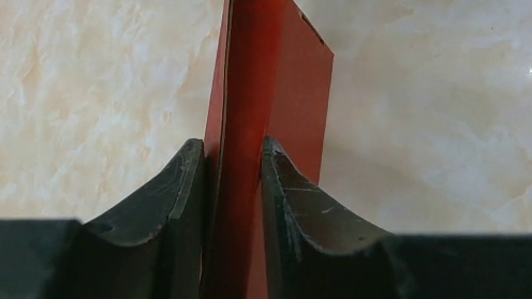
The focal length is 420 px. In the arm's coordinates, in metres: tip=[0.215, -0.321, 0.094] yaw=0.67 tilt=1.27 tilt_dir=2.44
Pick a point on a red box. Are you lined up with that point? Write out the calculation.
Red box: pixel (274, 62)
Going straight down, the gripper lands at: (233, 149)
Error right in the image ≈ 0.017 m
Error up in the image ≈ 0.030 m
Image right, in the arm's axes = (cos(yaw), sin(yaw)) = (cos(0.67), sin(0.67)) = (0.784, 0.621)
Image up, in the arm's axes = (-sin(yaw), cos(yaw)) = (-0.621, 0.784)
Move = error right × image right + error up × image up = 0.017 × (0.784, 0.621) + 0.030 × (-0.621, 0.784) = (-0.005, 0.034) m
Goal = tip + move = (0.215, -0.321) + (-0.005, 0.034) = (0.210, -0.287) m
Length of the move = √((-0.005)² + 0.034²) = 0.034 m
Lined up (within 0.02 m)? 0.034 ≥ 0.02, so no
